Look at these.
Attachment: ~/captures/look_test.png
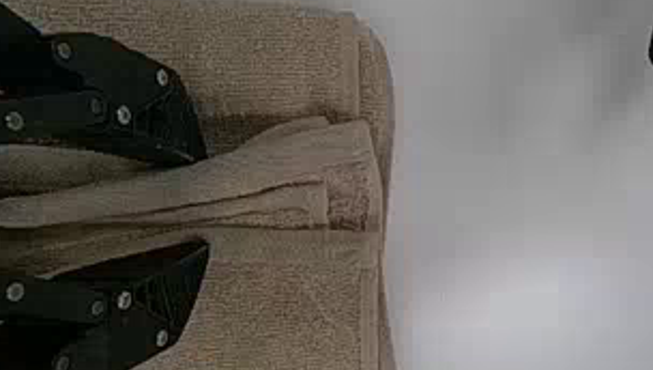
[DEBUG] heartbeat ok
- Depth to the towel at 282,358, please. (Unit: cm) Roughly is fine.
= 24
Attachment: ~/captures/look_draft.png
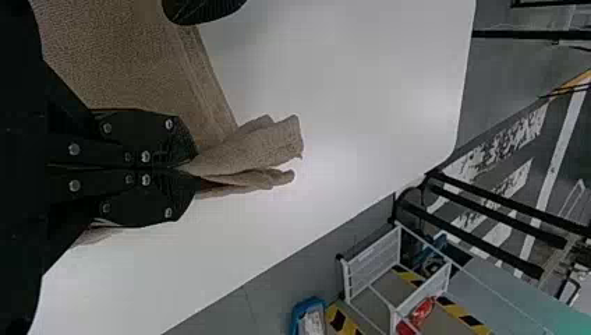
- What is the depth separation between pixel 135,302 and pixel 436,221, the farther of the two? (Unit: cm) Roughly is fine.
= 171
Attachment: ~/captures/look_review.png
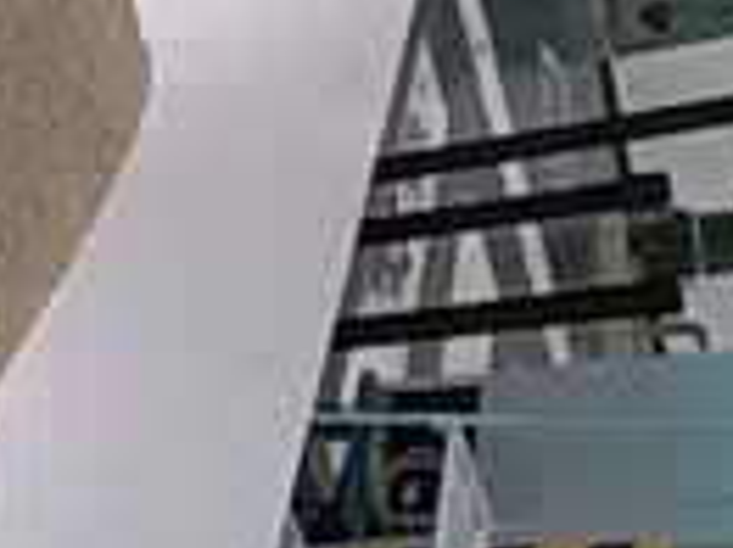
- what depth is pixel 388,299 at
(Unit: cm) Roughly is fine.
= 383
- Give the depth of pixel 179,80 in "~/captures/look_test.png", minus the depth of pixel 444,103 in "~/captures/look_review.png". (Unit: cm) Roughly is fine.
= -487
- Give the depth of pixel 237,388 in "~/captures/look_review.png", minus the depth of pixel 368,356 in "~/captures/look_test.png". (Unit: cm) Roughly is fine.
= 22
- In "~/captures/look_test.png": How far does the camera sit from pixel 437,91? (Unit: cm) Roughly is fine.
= 25
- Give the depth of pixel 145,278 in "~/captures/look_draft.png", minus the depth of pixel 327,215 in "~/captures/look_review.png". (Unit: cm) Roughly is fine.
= -23
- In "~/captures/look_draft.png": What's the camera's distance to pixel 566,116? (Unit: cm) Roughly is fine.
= 411
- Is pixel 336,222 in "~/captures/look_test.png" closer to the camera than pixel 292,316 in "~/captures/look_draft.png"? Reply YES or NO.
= YES
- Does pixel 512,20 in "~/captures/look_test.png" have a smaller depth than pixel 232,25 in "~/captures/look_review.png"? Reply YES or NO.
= YES
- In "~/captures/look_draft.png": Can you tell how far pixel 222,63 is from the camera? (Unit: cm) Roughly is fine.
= 33
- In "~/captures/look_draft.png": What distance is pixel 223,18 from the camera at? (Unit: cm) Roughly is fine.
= 32
